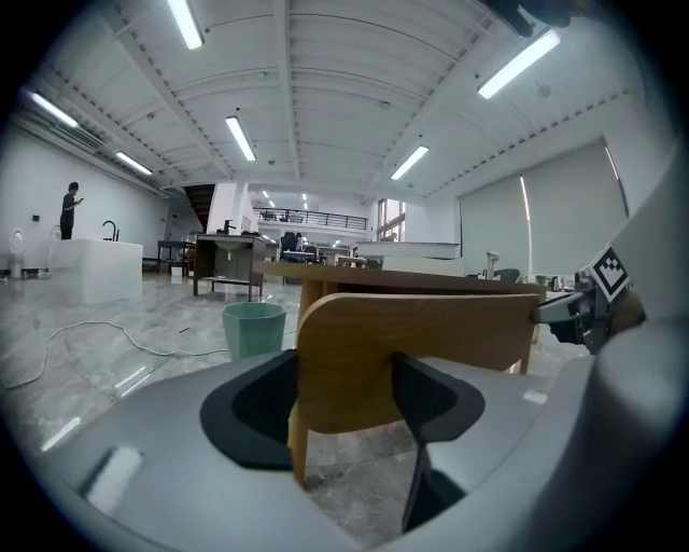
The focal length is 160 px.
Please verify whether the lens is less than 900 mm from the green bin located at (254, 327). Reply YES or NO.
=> YES
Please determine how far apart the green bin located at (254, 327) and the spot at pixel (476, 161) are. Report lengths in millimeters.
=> Roughly 4479 mm.
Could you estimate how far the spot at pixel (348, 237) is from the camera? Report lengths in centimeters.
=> Roughly 602.1 cm from the viewpoint.
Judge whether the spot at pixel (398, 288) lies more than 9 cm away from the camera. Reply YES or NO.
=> YES
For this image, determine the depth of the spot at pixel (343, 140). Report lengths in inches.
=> 103.5 in, roughly.
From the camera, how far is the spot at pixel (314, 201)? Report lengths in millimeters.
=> 5736 mm, roughly.
